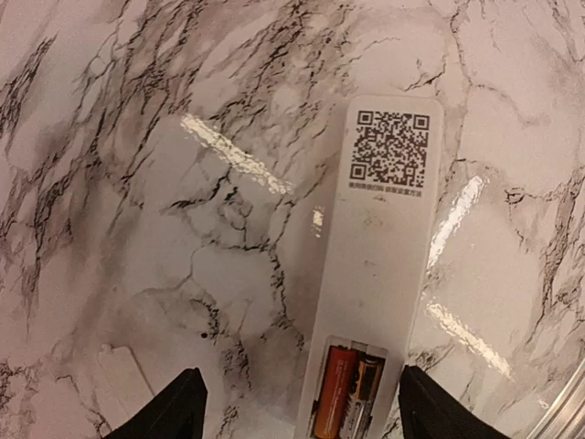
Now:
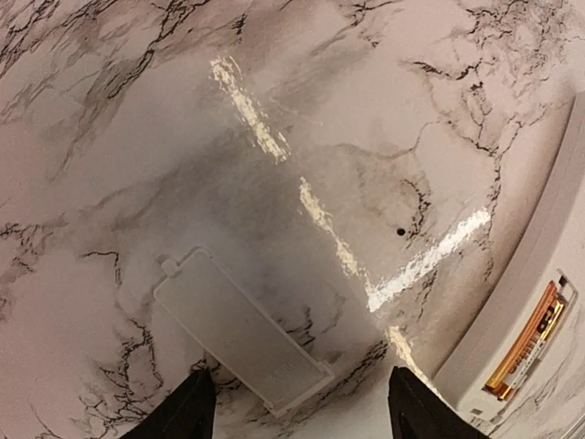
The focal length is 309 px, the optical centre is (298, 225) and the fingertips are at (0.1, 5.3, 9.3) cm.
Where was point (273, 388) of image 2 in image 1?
out of view
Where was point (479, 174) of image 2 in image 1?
[255, 271]
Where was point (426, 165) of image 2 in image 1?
[204, 283]
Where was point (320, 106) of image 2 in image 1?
[125, 268]
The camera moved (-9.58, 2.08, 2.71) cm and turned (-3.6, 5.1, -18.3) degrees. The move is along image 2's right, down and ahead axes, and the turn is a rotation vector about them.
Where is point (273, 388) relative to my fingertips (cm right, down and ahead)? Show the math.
Match in image 1: out of view, so can't triangulate
Estimated depth ≈ 9.8 cm
Right of the camera ≈ -0.8 cm
Down from the camera ≈ 5.7 cm
Offset = (right, down, depth) - fingertips = (-0.8, 5.7, 9.8) - (0.1, 5.3, 9.3) = (-0.9, 0.4, 0.5) cm
Between the fingers? yes
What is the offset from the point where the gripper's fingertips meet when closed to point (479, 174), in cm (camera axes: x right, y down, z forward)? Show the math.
Match in image 1: (255, 271)
Lens distortion: too large to triangulate
Estimated depth ≈ 9.5 cm
Right of the camera ≈ 6.4 cm
Down from the camera ≈ -1.8 cm
Offset = (right, down, depth) - fingertips = (6.4, -1.8, 9.5) - (0.1, 5.3, 9.3) = (6.3, -7.1, 0.2) cm
Between the fingers? no
